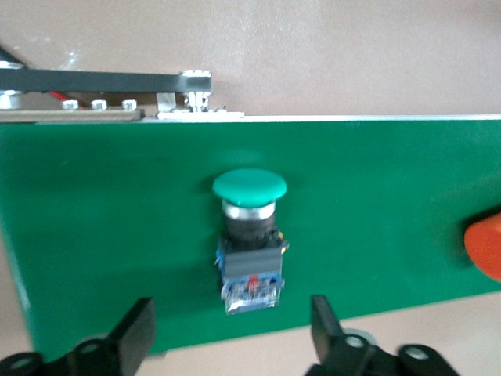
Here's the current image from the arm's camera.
Suppose the green-capped button at <244, 187> is dragged straight away from the orange cylinder at <482, 235>. Which way does it move in the camera's view, right or left? Answer in JSON.
=> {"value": "left"}
To reach the orange cylinder at <482, 235> from the image centre, should the gripper move towards or away from the image's right edge? Answer in JSON.
=> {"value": "towards"}
